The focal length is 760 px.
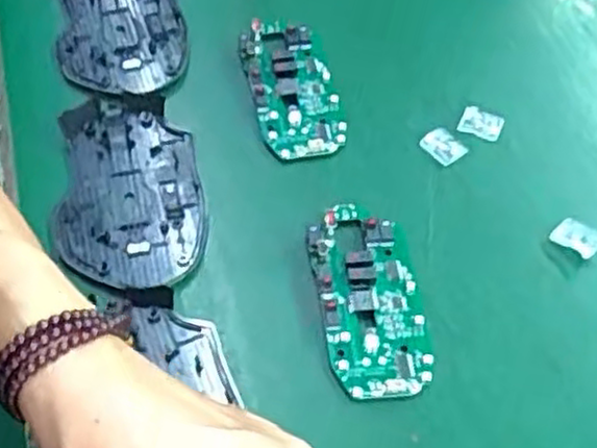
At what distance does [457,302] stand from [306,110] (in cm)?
12.9

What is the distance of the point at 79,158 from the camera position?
15.16 inches

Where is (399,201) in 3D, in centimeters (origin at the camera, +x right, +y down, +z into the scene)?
(4.9, -1.1, 39.4)

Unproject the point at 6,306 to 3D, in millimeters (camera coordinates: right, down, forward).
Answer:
(-94, 27, 233)

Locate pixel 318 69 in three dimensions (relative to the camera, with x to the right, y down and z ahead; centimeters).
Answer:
(0.9, -8.4, 42.8)

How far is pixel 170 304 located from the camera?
34.2 cm

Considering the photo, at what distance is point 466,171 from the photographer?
0.410 m

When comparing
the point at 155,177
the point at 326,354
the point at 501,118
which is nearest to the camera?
the point at 326,354

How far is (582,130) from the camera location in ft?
1.385

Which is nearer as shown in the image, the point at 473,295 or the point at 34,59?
the point at 473,295

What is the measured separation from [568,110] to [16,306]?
313 mm

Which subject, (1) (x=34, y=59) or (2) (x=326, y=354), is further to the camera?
(1) (x=34, y=59)

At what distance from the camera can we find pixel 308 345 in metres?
0.344

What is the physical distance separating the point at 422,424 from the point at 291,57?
20.8 cm

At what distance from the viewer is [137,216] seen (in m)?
0.370

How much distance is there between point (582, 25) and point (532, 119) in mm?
73

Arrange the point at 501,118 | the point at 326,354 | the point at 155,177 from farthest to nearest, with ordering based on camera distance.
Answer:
1. the point at 501,118
2. the point at 155,177
3. the point at 326,354

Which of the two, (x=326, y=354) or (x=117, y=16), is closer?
(x=326, y=354)

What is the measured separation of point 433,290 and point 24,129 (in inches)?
8.89

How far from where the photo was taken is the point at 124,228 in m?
0.366

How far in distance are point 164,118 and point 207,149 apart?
0.100ft

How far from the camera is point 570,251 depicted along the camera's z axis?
0.381m

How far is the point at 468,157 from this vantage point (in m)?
0.413
